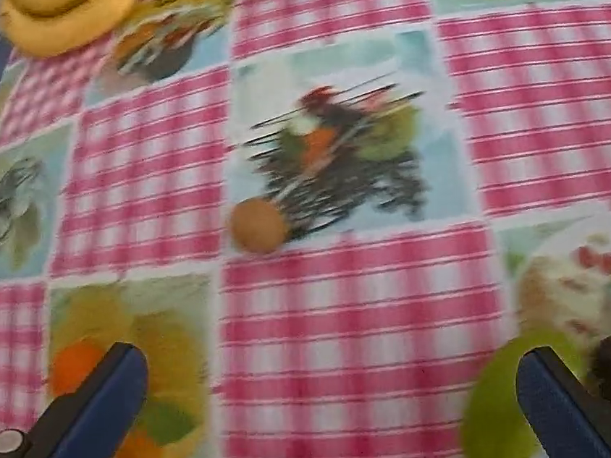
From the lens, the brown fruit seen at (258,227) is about 18.7 centimeters away.
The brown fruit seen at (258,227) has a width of 2.4 centimeters.
